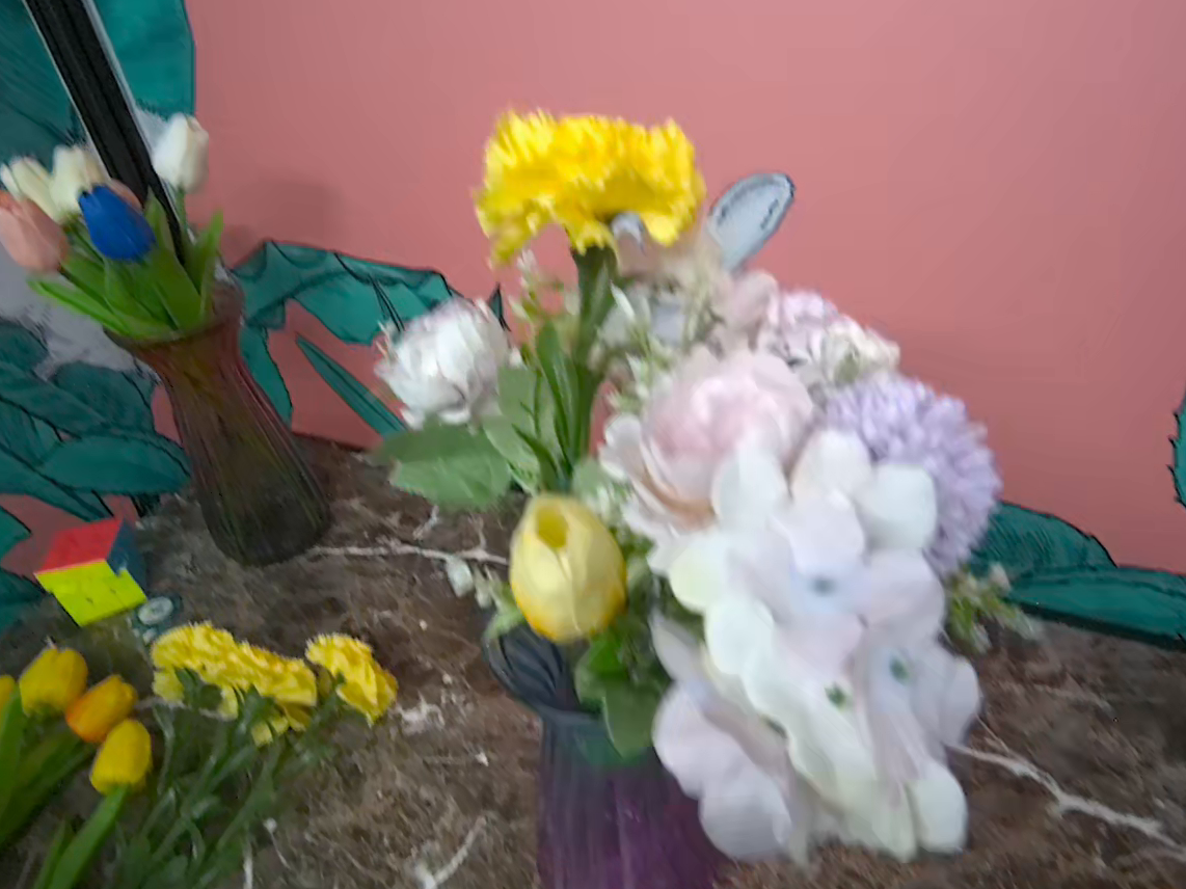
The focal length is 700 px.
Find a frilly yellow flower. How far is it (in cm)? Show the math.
Location: (576, 170)
Edges: (479, 190), (695, 167)
Apparent size = √((695 - 479)² + (190 - 167)²) = 217 px
Actual size ≈ 6.5 cm
Distance from the camera = focal length × actual size / apparent size = 700 × 6.5 / 217 = 21.0 cm
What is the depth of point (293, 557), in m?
0.646
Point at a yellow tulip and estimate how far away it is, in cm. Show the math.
Location: (570, 590)
Edges: (568, 497), (568, 642)
Apparent size = 642 - 497 = 145 px
Actual size ≈ 3.9 cm
Distance from the camera = focal length × actual size / apparent size = 700 × 3.9 / 145 = 18.8 cm
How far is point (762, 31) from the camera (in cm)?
43.1
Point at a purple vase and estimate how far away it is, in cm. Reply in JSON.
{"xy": [632, 862], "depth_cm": 32.9}
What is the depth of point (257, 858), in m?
0.445
